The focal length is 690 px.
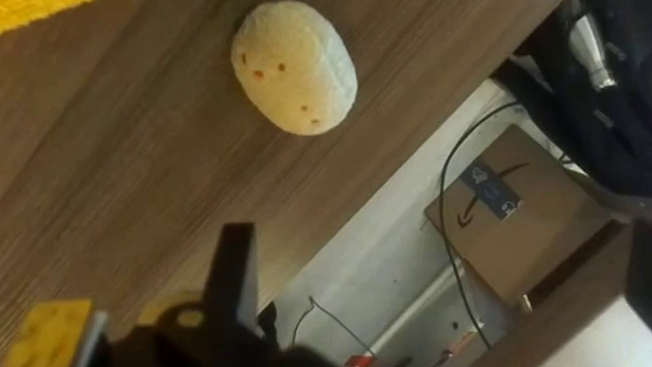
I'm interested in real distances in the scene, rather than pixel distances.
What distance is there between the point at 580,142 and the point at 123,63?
1.23m

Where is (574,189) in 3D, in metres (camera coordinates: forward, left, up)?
(1.526, -0.550, -0.013)

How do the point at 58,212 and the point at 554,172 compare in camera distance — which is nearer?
the point at 58,212

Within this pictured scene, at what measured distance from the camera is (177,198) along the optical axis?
285 mm

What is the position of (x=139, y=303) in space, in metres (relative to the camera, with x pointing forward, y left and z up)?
(0.320, 0.086, -0.055)

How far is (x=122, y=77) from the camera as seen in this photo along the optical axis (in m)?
0.24

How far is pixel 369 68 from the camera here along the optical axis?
0.28 metres

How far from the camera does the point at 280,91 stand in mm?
230

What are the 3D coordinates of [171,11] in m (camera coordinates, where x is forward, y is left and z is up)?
(0.227, 0.051, 0.057)

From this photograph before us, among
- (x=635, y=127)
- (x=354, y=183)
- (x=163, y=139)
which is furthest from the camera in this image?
(x=635, y=127)

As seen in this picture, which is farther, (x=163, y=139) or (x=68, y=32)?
(x=163, y=139)

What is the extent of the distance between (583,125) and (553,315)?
1.15 meters

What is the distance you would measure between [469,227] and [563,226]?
206mm

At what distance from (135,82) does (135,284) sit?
0.359 feet

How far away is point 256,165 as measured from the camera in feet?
0.96

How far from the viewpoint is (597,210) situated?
4.928ft

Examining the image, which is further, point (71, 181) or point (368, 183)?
point (368, 183)

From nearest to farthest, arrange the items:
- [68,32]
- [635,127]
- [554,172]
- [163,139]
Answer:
[68,32] → [163,139] → [635,127] → [554,172]

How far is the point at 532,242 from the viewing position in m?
1.55

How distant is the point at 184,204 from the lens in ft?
0.95

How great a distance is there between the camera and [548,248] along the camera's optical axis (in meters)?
1.53

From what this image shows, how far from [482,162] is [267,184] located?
1373 mm

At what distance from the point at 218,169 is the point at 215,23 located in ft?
0.23
